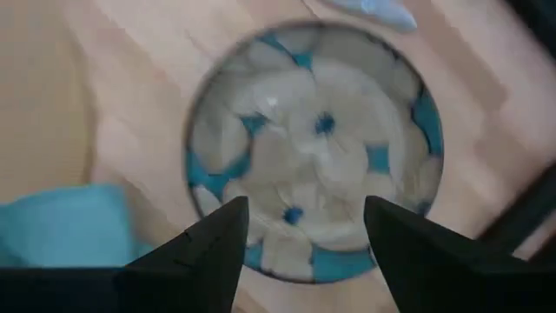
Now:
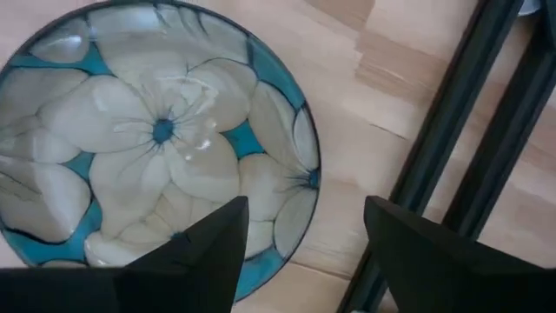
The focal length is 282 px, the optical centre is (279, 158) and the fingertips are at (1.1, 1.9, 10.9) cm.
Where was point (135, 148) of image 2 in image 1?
[298, 128]
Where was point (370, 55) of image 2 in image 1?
[489, 135]
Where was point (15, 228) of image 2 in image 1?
[194, 152]
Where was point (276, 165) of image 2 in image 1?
[395, 188]
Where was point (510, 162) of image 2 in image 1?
out of view
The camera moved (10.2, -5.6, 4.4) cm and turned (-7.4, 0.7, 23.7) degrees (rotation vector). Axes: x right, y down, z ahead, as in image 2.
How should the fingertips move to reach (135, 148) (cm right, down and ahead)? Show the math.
Match in image 1: (298, 128)
Lens distortion: small
Without the rotation = (298, 128) rotated by (7.4, -0.7, -23.7) degrees = (274, 87)
Shift in x = 274 − 135 = 139 px
Pixels from centre = 274 − 279 = -5 px
Depth = (focal length × move right − pixels from centre × move ahead) ÷ shift = (282 × 10.2 − (-5) × 4.4) ÷ 139 = (2876.4 − (-22)) ÷ 139 = 2898.4 ÷ 139 = 20.9 cm
Right of the camera = (x − centre x) × depth ÷ focal length = (135 − 279) × 20.9 ÷ 282 = -10.7 cm
Down from the camera = (y − centre y) × depth ÷ focal length = (148 − 158) × 20.9 ÷ 282 = -0.7 cm
From the fingertips = (right, down, depth) − fingertips = (-10.7, -0.7, 20.9) − (1.1, 1.9, 10.9) = (-11.8, -2.6, 10.0) cm
If I closed now, would that point be between the fingertips? no
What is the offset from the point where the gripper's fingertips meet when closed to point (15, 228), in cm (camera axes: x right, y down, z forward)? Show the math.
Match in image 1: (194, 152)
Lens distortion: small
Without the rotation = (194, 152) rotated by (7.4, -0.7, -23.7) degrees = (187, 152)
Shift in x = 187 − 15 = 172 px
Pixels from centre = 187 − 279 = -92 px
Depth = (focal length × move right − pixels from centre × move ahead) ÷ shift = (282 × 10.2 − (-92) × 4.4) ÷ 172 = (2876.4 − (-404.8)) ÷ 172 = 3281.2 ÷ 172 = 19.1 cm
Right of the camera ≈ -18.1 cm
Down from the camera ≈ 4.7 cm
From the fingertips = (right, down, depth) − fingertips = (-18.1, 4.7, 19.1) − (1.1, 1.9, 10.9) = (-19.2, 2.8, 8.2) cm
If I closed now, would that point be between the fingertips? no
